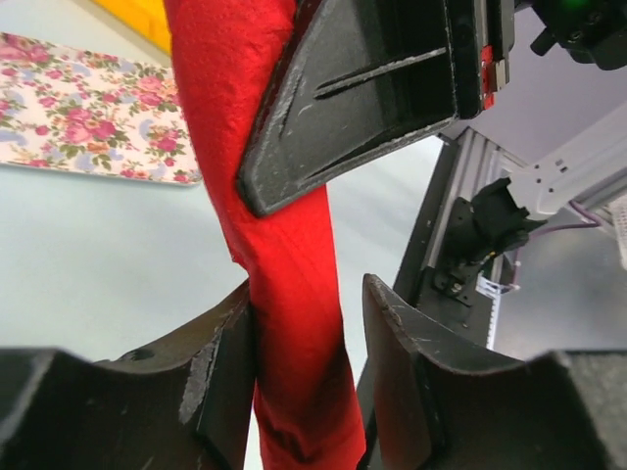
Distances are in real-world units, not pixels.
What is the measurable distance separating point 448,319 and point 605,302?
36.4cm

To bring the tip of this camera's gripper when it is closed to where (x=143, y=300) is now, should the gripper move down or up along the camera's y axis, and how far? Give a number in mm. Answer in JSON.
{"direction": "down", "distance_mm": 51}

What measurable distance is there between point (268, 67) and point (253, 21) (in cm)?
1.1

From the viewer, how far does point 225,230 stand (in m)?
0.106

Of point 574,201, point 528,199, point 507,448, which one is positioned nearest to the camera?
point 507,448

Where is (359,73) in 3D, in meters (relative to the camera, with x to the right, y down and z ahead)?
(0.013, -0.051, 0.118)

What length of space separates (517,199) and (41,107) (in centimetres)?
62.2

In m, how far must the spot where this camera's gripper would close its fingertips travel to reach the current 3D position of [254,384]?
0.046

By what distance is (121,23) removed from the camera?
0.612 meters

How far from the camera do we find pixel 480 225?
539 mm

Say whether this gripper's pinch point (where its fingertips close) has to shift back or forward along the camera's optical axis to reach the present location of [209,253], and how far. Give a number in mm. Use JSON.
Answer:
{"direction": "forward", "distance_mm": 325}

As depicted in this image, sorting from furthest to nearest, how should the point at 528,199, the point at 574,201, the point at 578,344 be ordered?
the point at 574,201
the point at 578,344
the point at 528,199

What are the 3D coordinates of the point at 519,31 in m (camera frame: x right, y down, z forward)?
(0.341, -0.347, 0.638)

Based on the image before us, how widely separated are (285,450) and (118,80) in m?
0.592

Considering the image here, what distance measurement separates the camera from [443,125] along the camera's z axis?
0.422 feet

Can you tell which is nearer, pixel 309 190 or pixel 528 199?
pixel 309 190

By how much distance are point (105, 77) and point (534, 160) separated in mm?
799

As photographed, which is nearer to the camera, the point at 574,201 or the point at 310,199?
the point at 310,199

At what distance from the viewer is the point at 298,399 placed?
0.119 m

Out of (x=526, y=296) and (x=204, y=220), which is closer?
(x=204, y=220)

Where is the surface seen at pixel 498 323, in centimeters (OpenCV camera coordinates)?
(27.3, 12.9, 57.3)

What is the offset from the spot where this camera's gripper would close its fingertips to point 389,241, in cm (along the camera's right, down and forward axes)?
(11.2, -1.2, 43.3)

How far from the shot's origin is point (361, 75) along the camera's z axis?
118mm

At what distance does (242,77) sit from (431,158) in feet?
2.202

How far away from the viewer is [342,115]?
11.7cm

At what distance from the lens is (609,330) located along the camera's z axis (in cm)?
65.2

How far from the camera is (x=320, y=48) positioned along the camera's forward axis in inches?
4.28
